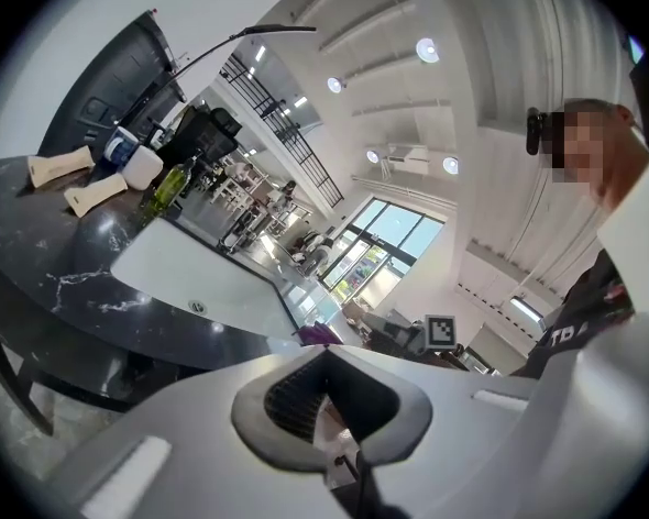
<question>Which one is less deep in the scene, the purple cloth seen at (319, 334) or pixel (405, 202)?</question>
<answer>The purple cloth seen at (319, 334)</answer>
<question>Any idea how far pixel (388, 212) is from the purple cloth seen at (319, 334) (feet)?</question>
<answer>About 18.7 ft</answer>
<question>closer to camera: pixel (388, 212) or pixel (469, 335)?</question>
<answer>Pixel (469, 335)</answer>
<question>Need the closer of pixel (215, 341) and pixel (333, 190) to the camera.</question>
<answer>Pixel (215, 341)</answer>
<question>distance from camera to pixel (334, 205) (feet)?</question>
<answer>About 21.3 ft</answer>
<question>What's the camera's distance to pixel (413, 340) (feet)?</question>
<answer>About 0.9 ft</answer>
